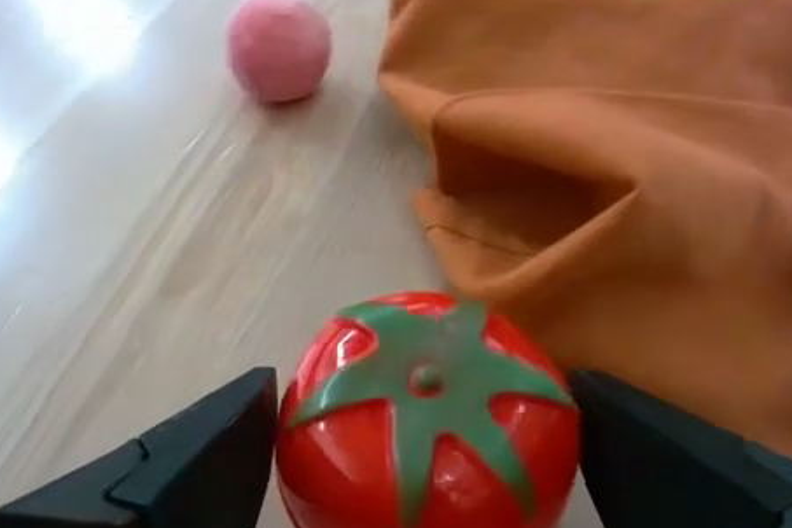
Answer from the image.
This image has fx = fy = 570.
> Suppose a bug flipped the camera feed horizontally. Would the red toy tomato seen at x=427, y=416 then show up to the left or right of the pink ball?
Left
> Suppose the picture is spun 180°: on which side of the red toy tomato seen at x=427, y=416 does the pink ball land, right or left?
Right
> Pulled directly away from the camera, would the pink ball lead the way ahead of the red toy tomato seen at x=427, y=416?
Yes
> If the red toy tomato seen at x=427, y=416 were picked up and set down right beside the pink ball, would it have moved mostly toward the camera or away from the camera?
Away from the camera
